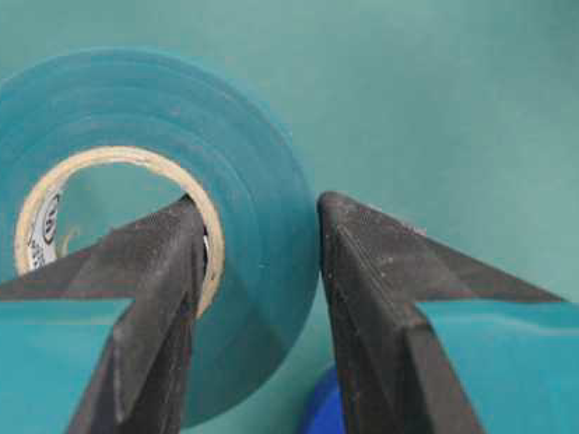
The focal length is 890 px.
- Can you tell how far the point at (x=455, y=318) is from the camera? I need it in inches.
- 3.5in
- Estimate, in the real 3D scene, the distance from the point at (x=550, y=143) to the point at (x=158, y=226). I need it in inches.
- 5.6in
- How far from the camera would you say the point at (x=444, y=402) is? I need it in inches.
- 3.0in
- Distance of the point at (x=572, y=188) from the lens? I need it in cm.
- 24.1cm
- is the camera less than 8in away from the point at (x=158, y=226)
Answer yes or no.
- Yes
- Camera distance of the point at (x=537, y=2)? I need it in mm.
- 241mm
